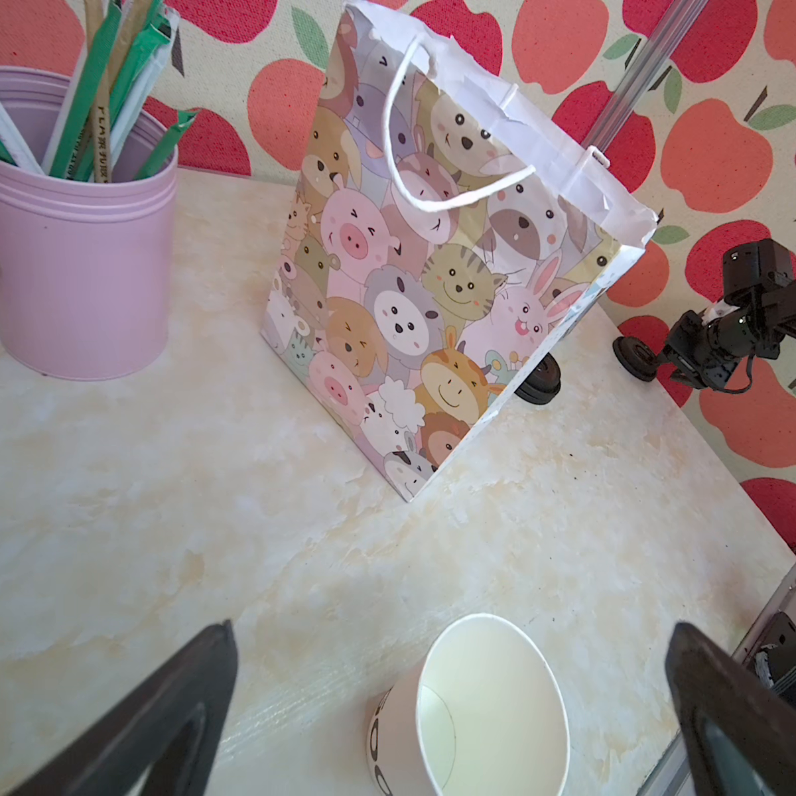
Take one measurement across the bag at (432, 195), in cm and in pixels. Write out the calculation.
Physical size ≈ 28.8 cm
Edge pixels: (283, 359), (524, 96)
Apparent size = sqrt((524 - 283)^2 + (359 - 96)^2) = 357 px
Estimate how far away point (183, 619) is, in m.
0.277
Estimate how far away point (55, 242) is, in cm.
25.1
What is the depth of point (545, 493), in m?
0.488
